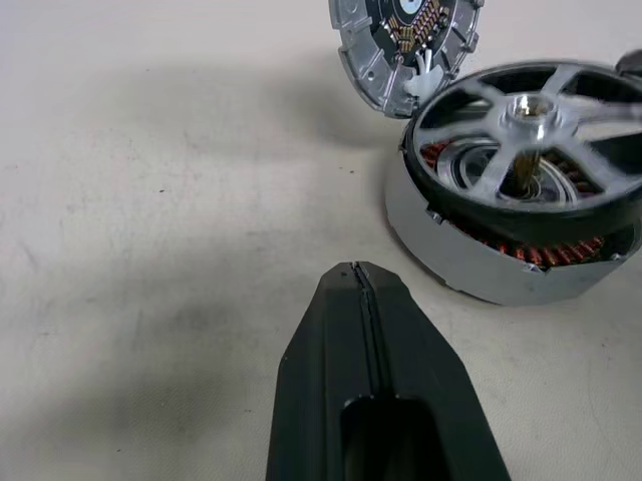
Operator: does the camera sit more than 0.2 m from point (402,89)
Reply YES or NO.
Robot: NO.
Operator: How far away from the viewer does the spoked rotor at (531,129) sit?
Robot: 0.14 m.
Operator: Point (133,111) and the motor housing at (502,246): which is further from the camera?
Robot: Point (133,111).
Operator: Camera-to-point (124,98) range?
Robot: 0.20 m.
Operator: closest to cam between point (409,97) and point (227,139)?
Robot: Point (409,97).
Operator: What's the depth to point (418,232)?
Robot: 0.14 m.
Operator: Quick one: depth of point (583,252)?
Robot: 0.14 m.
